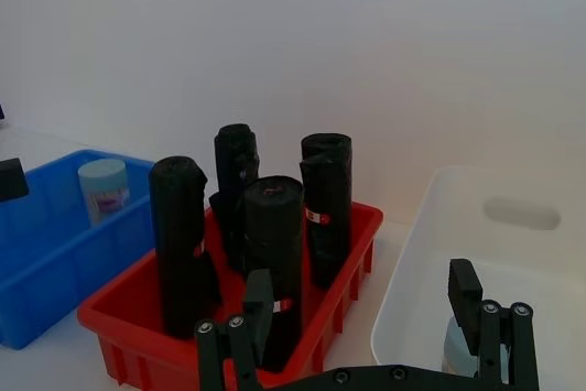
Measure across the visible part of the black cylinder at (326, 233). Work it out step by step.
Real span ≈ 15.9 cm
Edges: (326, 133), (326, 288)
Span in pixels = 288 - 133 = 155 px
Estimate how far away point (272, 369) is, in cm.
34.9
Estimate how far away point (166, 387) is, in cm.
32.4
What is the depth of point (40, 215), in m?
0.523
